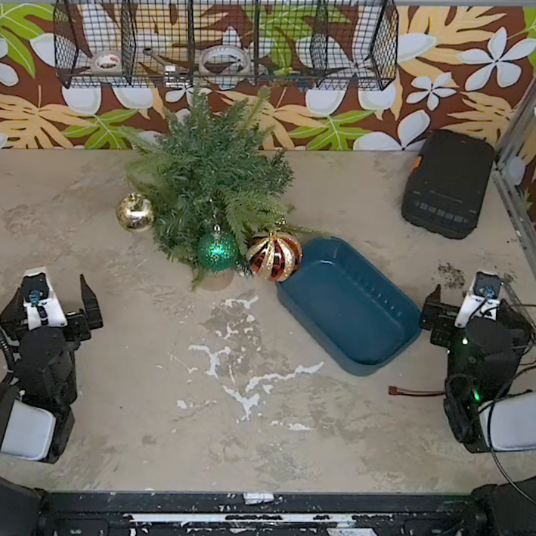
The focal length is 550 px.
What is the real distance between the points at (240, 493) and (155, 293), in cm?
36.2
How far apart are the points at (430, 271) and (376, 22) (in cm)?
46.9
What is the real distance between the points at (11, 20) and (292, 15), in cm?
51.0
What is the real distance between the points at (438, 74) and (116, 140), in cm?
69.1
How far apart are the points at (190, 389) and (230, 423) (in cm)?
8.3
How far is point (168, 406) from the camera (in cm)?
88.7
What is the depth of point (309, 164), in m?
1.238
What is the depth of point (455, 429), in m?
0.714
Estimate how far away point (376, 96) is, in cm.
115.7
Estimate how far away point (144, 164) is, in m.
0.736
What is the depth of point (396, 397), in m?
0.894
